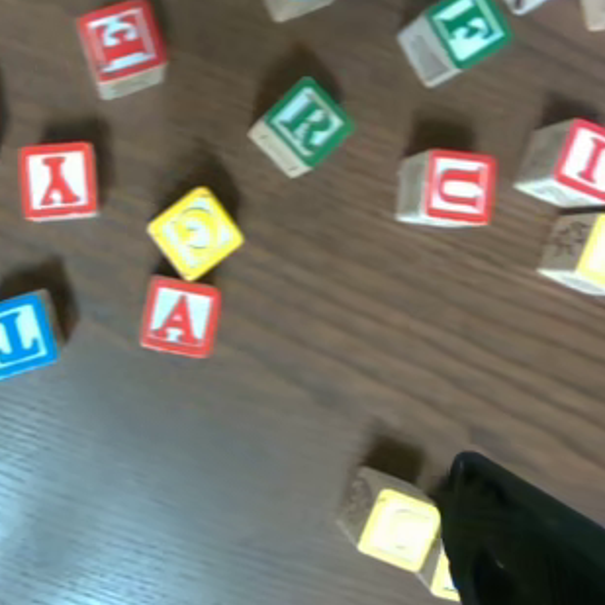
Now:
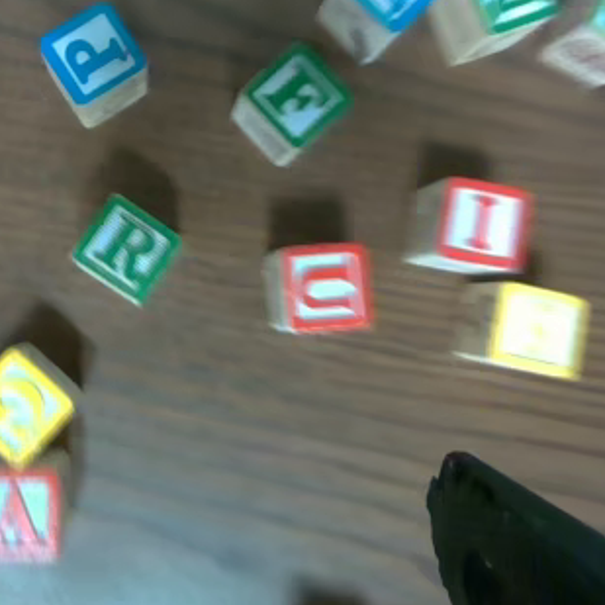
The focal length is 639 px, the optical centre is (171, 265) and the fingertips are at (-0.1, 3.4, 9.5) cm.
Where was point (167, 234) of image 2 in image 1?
[342, 118]
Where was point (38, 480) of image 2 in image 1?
[203, 295]
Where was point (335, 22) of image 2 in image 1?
out of view
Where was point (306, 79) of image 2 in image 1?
[478, 13]
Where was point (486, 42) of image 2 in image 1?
out of view
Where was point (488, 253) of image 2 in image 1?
[593, 186]
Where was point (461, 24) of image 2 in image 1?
out of view
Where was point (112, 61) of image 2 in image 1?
out of view
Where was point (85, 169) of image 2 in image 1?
[267, 56]
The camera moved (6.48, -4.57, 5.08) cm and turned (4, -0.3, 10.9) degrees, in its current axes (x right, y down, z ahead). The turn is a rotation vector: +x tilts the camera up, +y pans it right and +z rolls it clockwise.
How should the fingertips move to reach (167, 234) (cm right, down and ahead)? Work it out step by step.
In image 1: (342, 118)
Lens distortion: small
Corrected for the turn = (342, 118) rotated by (-4, 0.3, -10.9) degrees = (317, 134)
Disparity in x = 317 - 167 = 150 px
Pixels from centre = 317 - 171 = 146 px
Depth = (focal length × move right - pixels from centre × move ahead) / disparity = (639 × 6.48 - 146 × 5.08) / 150 = (4140.72 - 741.68) / 150 = 3399.04 / 150 = 22.7 cm
Right of the camera = (x - centre x) × depth / focal length = (167 - 171) × 22.7 / 639 = -0.1 cm
Down from the camera = (y - centre y) × depth / focal length = (234 - 265) × 22.7 / 639 = -1.1 cm
Offset = (right, down, depth) - fingertips = (-0.1, -1.1, 22.7) - (-0.1, 3.4, 9.5) = (0.0, -4.5, 13.2) cm
Would the fingertips close on that exact spot? no
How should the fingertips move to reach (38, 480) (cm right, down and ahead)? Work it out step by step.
In image 1: (203, 295)
Lens distortion: small
Corrected for the turn = (203, 295) rotated by (-4, 0.3, -10.9) degrees = (216, 333)
Disparity in x = 216 - 38 = 178 px
Pixels from centre = 216 - 171 = 45 px
Depth = (focal length × move right - pixels from centre × move ahead) / disparity = (639 × 6.48 - 45 × 5.08) / 178 = (4140.72 - 228.6) / 178 = 3912.12 / 178 = 22.0 cm
Right of the camera = (x - centre x) × depth / focal length = (38 - 171) × 22.0 / 639 = -4.6 cm
Down from the camera = (y - centre y) × depth / focal length = (480 - 265) × 22.0 / 639 = 7.4 cm
Offset = (right, down, depth) - fingertips = (-4.6, 7.4, 22.0) - (-0.1, 3.4, 9.5) = (-4.5, 4.0, 12.5) cm
Would the fingertips close on that exact spot? no
